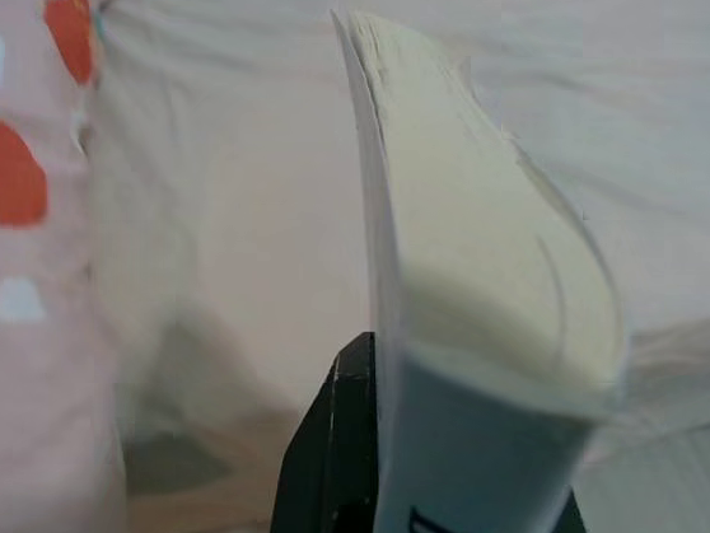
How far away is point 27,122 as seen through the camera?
299mm

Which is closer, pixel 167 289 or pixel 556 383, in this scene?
pixel 556 383

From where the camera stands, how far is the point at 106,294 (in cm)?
34.2

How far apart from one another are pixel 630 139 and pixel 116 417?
46.9 centimetres

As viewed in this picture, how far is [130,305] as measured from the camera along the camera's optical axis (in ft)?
1.12

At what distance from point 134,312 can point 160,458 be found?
0.10m

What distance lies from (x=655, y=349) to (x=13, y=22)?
50.1cm

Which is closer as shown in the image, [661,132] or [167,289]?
[167,289]

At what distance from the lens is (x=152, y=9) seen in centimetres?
52.3

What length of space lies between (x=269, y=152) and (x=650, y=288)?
316mm

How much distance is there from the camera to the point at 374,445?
0.07 meters

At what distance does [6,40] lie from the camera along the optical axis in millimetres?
313

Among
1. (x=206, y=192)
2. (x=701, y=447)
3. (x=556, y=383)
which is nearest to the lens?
(x=556, y=383)

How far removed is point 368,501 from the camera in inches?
2.58

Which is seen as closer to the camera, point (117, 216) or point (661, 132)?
point (117, 216)

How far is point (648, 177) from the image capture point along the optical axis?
447 millimetres

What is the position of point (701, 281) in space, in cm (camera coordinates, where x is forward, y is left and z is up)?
(40.1, -26.5, -1.2)

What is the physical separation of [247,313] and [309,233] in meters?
0.08

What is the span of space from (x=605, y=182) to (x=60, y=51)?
424mm

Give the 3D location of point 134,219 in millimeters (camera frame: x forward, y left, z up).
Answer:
(379, 163, 35)

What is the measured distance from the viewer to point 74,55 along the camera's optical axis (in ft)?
1.18

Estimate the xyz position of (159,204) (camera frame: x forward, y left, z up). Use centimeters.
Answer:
(38.9, 14.7, 4.7)

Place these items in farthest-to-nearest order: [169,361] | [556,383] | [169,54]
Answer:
[169,54] → [169,361] → [556,383]
